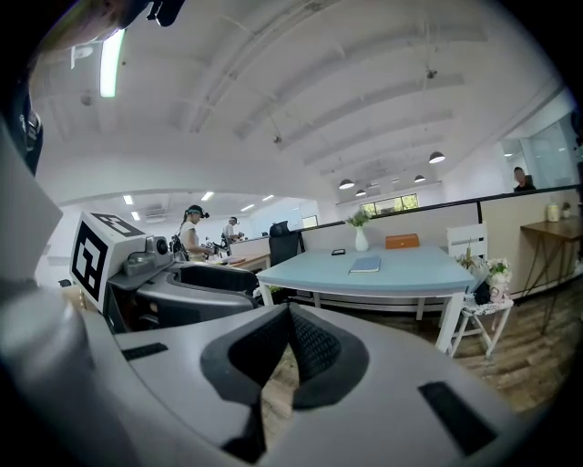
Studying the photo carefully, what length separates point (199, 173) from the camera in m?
2.25

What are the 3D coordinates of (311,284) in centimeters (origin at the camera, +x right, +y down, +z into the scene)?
(10.9, 24.7, 69.6)

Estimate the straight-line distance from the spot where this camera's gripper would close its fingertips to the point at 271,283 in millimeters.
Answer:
849

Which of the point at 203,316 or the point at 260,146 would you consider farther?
the point at 260,146

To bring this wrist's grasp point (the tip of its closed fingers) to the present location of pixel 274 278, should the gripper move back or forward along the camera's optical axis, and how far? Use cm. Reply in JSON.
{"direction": "forward", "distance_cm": 76.8}

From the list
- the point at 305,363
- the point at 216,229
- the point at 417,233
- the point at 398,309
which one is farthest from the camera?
the point at 216,229

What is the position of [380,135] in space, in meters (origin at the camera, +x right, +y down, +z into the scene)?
(2.859, -3.224, 3.317)

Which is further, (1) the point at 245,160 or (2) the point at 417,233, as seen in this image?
(1) the point at 245,160

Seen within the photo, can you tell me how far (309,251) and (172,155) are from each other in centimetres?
290.9

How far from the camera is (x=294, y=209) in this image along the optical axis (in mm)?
6336

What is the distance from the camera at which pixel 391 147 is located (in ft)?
12.43

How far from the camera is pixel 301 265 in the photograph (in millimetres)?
1011

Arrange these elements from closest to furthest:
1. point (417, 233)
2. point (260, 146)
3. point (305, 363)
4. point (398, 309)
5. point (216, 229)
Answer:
point (305, 363) < point (417, 233) < point (398, 309) < point (260, 146) < point (216, 229)

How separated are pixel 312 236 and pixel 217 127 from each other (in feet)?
10.09

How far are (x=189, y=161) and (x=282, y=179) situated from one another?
2.50 meters

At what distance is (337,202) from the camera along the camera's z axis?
624.5 centimetres

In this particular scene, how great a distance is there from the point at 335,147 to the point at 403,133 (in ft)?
7.65

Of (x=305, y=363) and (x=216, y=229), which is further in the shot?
(x=216, y=229)

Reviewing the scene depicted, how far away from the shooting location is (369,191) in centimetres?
588.4

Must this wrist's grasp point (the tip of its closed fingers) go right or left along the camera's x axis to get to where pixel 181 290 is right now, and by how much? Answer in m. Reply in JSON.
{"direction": "left", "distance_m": 0.078}

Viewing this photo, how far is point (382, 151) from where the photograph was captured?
4.11 metres

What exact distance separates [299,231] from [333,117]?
3373 millimetres

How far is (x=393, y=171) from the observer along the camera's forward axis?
4.83 m

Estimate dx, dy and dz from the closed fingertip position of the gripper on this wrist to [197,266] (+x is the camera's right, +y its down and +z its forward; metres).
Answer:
(-0.107, -0.017, 0.042)

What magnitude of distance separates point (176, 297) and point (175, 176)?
292.9cm

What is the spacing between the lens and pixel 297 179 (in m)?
4.35

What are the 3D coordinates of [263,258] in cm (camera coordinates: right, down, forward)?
(-37.3, 30.4, 190.2)
